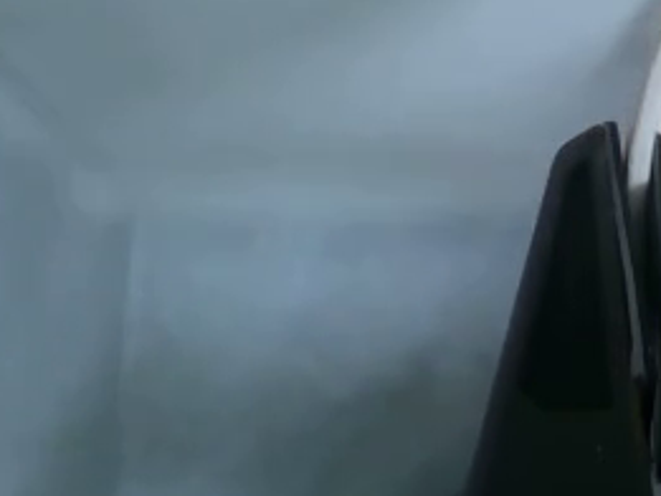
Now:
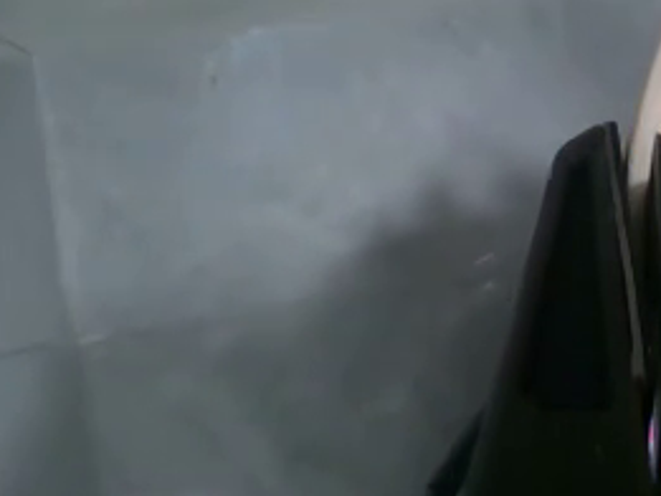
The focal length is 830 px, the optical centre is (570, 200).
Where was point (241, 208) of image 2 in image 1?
[268, 342]
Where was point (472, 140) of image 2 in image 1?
[456, 312]
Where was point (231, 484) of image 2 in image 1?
out of view
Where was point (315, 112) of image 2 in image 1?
[339, 275]
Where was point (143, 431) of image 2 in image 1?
out of view
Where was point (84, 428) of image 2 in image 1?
out of view
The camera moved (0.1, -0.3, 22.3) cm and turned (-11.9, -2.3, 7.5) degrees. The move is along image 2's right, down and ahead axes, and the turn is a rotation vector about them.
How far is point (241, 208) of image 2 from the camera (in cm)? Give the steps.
In image 1: (268, 342)
Lens distortion: small
Corrected for the turn = (268, 342) rotated by (11.9, 2.3, -7.5) degrees = (320, 203)
Shift in x = 320 - 241 = 79 px
Pixels from centre = 320 - 570 = -250 px
Depth = (focal length * move right - pixels from centre * move ahead) / shift = (830 * 0.1 - (-250) * 22.3) / 79 = (83 - (-5575)) / 79 = 5658 / 79 = 71.6 cm
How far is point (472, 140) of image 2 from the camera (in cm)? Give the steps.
In image 1: (456, 312)
Lens distortion: small
Corrected for the turn = (456, 312) rotated by (11.9, 2.3, -7.5) degrees = (495, 151)
Shift in x = 495 - 472 = 23 px
Pixels from centre = 495 - 570 = -75 px
Depth = (focal length * move right - pixels from centre * move ahead) / shift = (830 * 0.1 - (-75) * 22.3) / 23 = (83 - (-1672.5)) / 23 = 1755.5 / 23 = 76.3 cm
